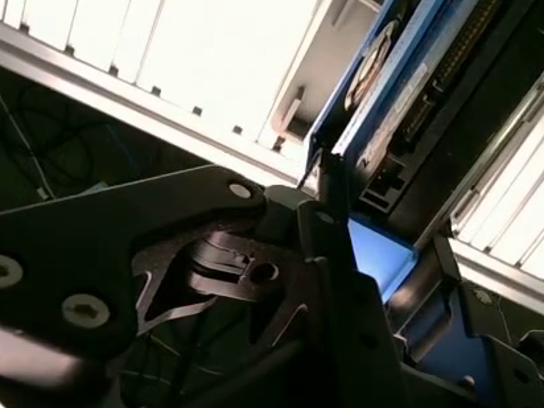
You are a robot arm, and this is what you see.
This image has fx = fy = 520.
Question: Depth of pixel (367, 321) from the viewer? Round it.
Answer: around 0.09 metres

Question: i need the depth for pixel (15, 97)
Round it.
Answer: around 1.36 metres

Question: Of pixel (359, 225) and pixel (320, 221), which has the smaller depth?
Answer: pixel (320, 221)

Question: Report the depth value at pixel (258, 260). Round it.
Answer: around 0.11 metres

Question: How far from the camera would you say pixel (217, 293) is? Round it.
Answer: around 0.11 metres

